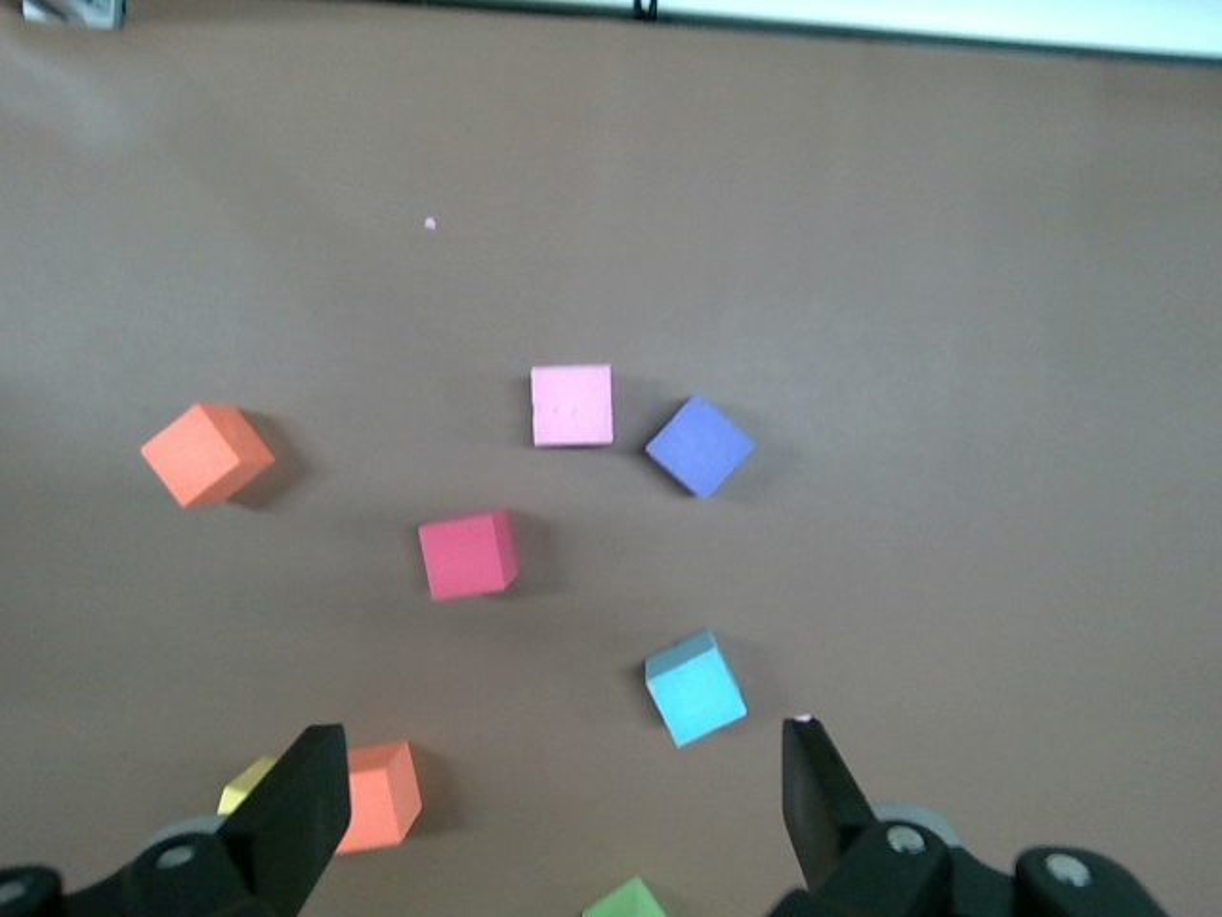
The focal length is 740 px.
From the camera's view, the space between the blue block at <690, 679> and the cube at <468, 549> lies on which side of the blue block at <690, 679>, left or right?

Left

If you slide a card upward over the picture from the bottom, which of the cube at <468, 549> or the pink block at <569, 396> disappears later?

The pink block

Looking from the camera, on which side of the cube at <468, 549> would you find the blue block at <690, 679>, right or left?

Right

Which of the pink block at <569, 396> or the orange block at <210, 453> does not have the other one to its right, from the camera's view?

The pink block

